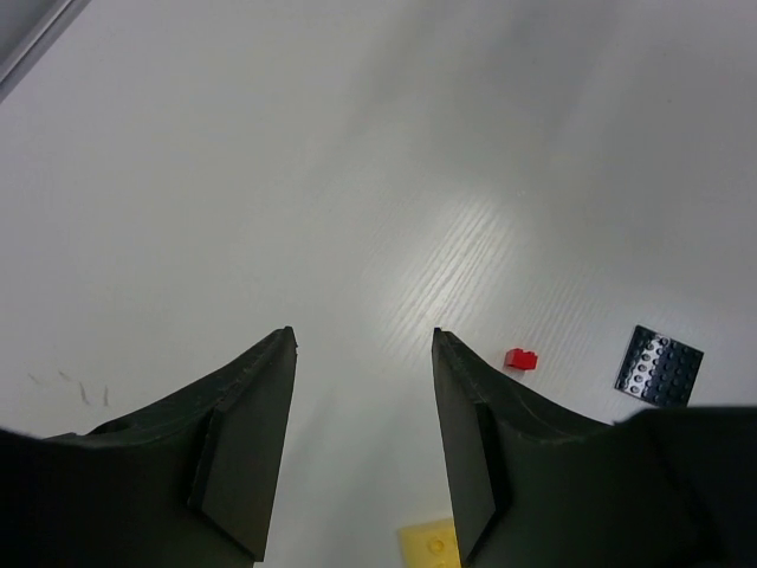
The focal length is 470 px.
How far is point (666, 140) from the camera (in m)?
0.350
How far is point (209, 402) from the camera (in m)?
0.087
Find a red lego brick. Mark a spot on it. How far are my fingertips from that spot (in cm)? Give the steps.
Where the fingertips would meet: at (361, 342), depth ~ 14.9 cm
Red lego brick: at (522, 360), depth ~ 30.3 cm
Ahead = object depth - fingertip depth = 30.3 - 14.9 = 15.4 cm
Right of the fingertips ~ 9.8 cm
Down from the fingertips ~ 3.1 cm
Total distance = sqrt(ahead**2 + right**2 + down**2) = sqrt(15.4**2 + 9.8**2 + 3.1**2) = 18.5 cm
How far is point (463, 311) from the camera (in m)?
0.331
